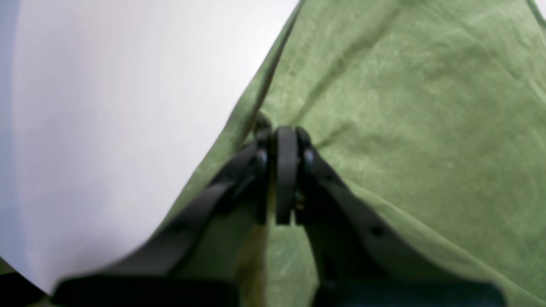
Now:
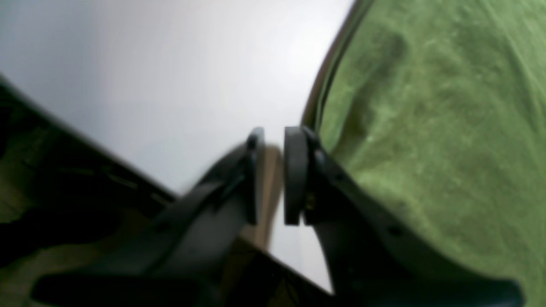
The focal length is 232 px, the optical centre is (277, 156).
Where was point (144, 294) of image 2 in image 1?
on the gripper
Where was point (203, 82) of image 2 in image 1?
[120, 207]
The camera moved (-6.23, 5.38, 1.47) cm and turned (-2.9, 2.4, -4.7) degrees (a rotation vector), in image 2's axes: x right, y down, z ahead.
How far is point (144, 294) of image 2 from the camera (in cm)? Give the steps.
Match in image 1: it moves with the camera, so can't triangulate
Estimated depth: about 3.8 cm
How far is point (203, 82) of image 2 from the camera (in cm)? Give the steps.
Match in image 1: (120, 207)
Lens distortion: small
Without the rotation = (120, 207) rotated by (2.9, -2.4, 4.7) degrees = (104, 183)
Shift in y = 183 - 82 = 101 px
Pixels from centre = 183 - 156 = 27 px
Depth = (focal length * move down - pixels from centre * move ahead) / shift = (232 * 5.38 - 27 * 1.47) / 101 = (1248.16 - 39.69) / 101 = 1208.47 / 101 = 12.0 cm
